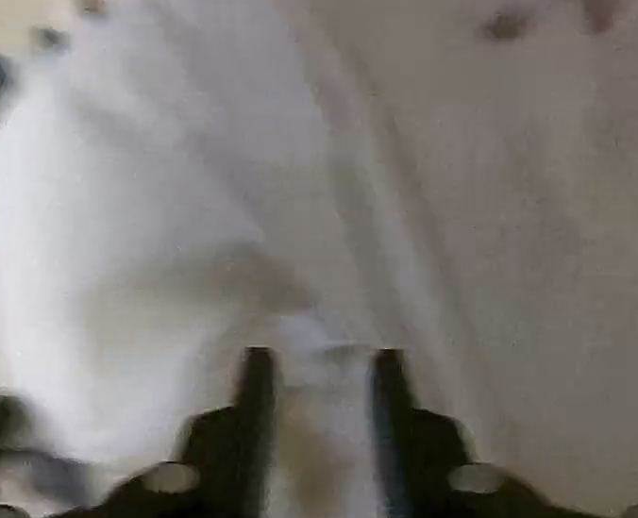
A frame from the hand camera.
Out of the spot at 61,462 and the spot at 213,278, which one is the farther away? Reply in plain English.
Measured from the camera, the farther of the spot at 61,462 and the spot at 213,278 is the spot at 61,462.
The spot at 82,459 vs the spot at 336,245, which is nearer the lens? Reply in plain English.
The nearer to the camera, of the spot at 82,459 and the spot at 336,245, is the spot at 336,245.
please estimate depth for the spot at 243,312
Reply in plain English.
The spot at 243,312 appears at a camera distance of 212 millimeters.
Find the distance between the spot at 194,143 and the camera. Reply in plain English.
The range from the camera to the spot at 194,143 is 216 millimeters.
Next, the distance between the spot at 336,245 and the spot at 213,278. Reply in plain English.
In the real scene, the spot at 336,245 and the spot at 213,278 are separated by 56 millimeters, point to point.
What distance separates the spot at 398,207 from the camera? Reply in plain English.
The camera is separated from the spot at 398,207 by 174 millimeters.
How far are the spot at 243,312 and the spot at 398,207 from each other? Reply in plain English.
The segment joining the spot at 243,312 and the spot at 398,207 has a length of 73 millimeters.
